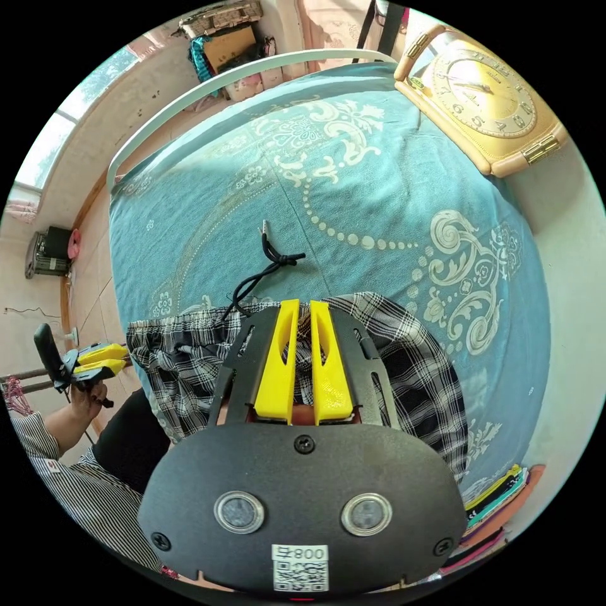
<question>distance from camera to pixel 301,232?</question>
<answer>225 millimetres</answer>
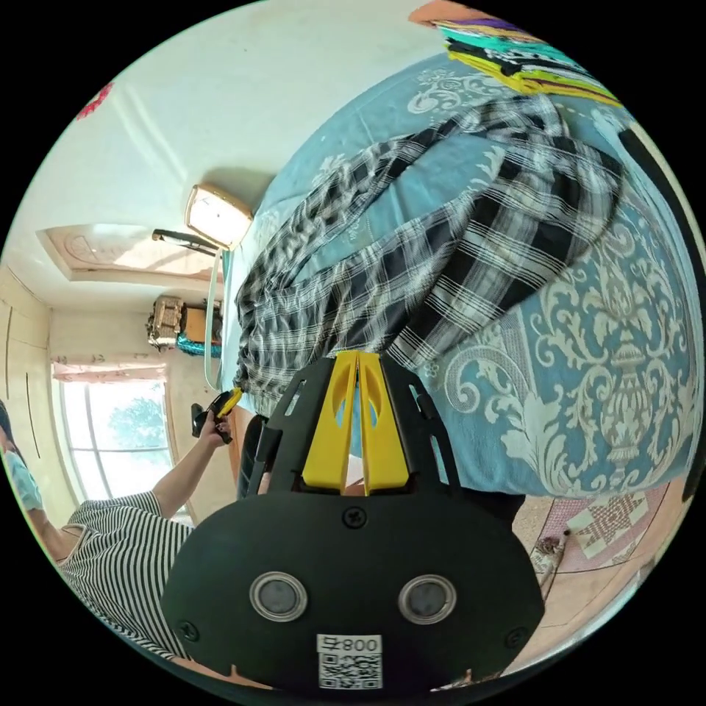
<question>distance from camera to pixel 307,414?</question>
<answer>79 millimetres</answer>
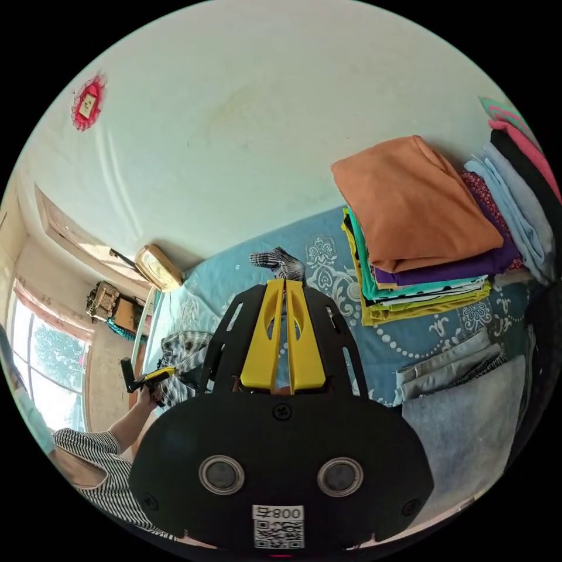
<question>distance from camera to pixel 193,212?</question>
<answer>662 millimetres</answer>
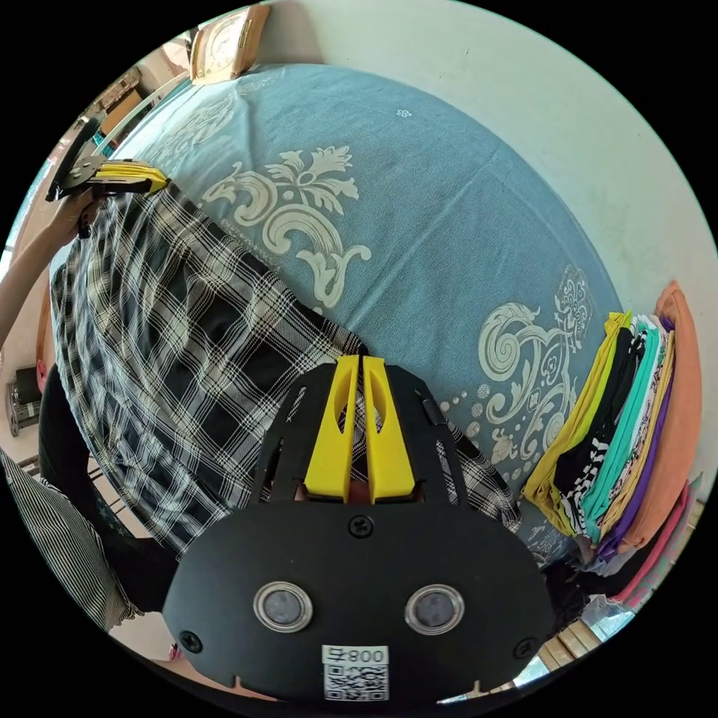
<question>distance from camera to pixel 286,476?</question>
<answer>61 millimetres</answer>
